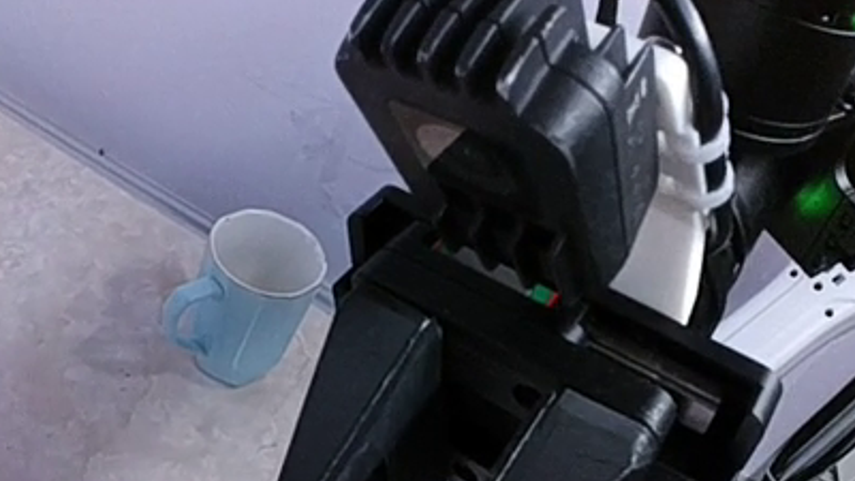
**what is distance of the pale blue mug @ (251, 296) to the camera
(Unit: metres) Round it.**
Maybe 0.46 metres.

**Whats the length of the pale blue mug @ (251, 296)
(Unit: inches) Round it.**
That's around 5 inches.

